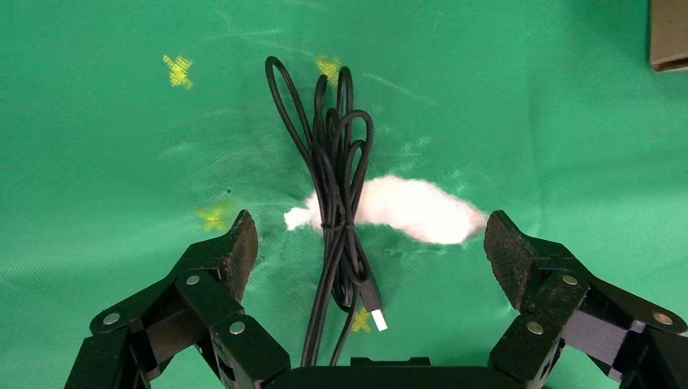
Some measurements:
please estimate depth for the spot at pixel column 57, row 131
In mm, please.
159 mm
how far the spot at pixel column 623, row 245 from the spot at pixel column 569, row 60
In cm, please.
10.2 cm
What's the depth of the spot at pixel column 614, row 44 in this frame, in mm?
173 mm
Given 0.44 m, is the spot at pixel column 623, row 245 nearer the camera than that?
yes
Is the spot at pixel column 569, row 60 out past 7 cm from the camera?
yes
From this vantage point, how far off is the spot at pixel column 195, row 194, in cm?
16.8 cm
